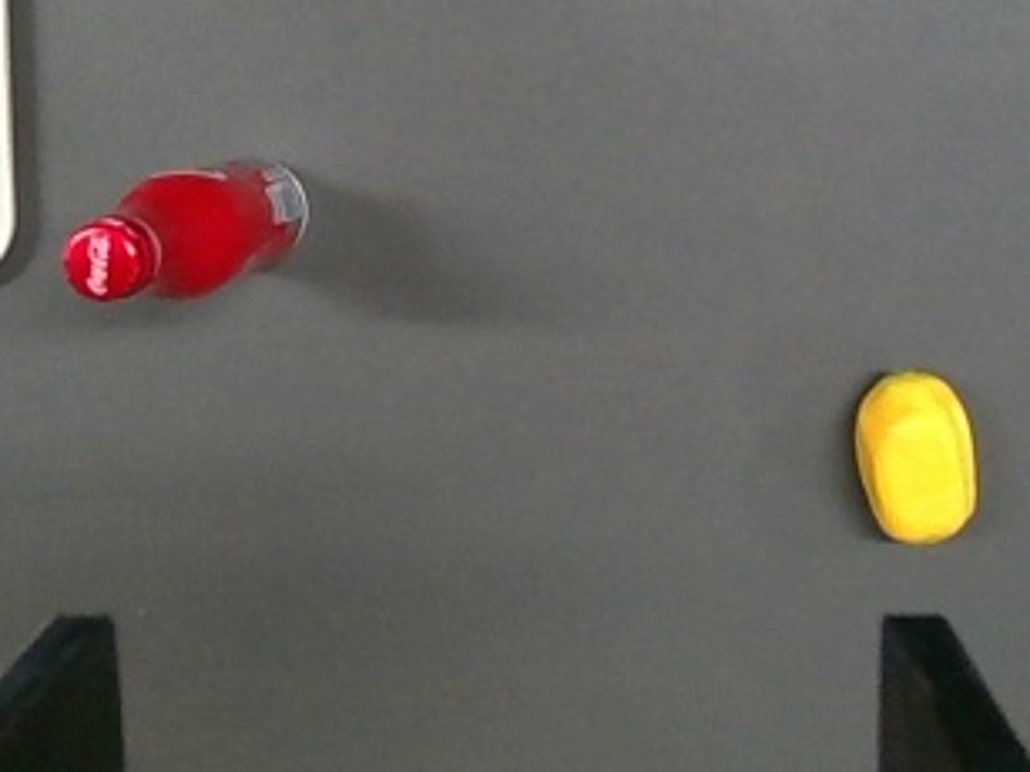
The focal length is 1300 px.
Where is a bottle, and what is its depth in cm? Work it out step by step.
Location: (189, 229)
Edges: (175, 171), (195, 293)
Size in the image = √((195 - 175)² + (293 - 171)²) = 124 px
Actual size ≈ 5.0 cm
Distance = focal length × actual size / size in the image = 1300 × 5.0 / 124 = 52.4 cm
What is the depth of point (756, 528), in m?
0.623
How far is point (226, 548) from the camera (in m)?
0.630
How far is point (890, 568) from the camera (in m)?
0.623
